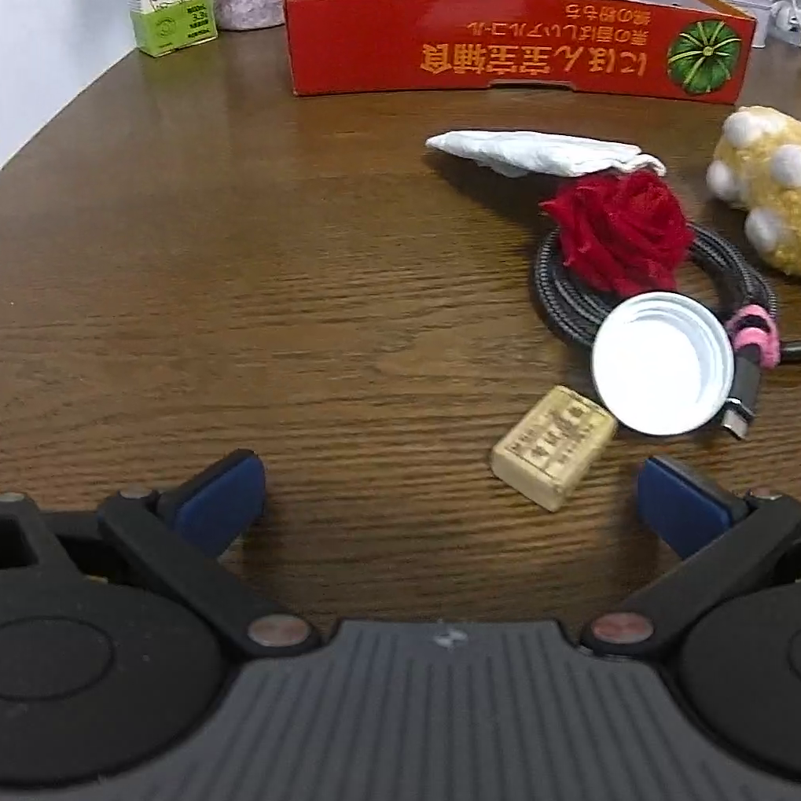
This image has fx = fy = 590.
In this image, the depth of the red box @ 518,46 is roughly 35 cm.
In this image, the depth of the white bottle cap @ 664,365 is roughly 16 cm.
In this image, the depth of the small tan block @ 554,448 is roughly 15 cm.
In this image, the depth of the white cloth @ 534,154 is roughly 21 cm.
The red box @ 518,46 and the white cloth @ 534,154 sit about 18 cm from each other.
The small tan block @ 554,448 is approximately 2 cm in width.
